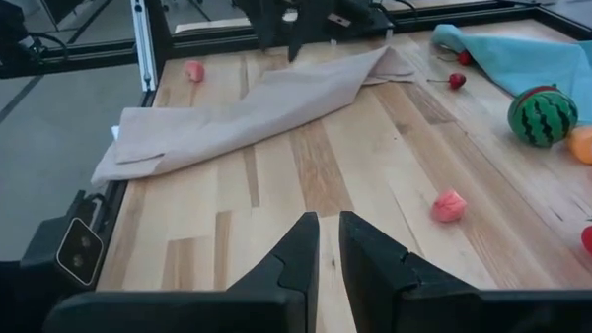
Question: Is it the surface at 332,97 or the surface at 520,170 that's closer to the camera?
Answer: the surface at 520,170

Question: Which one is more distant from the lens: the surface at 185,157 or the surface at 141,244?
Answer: the surface at 185,157

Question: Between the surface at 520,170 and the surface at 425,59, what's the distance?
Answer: 266 mm

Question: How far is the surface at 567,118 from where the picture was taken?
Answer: 321 mm

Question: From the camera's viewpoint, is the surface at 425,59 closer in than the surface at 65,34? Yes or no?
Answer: yes

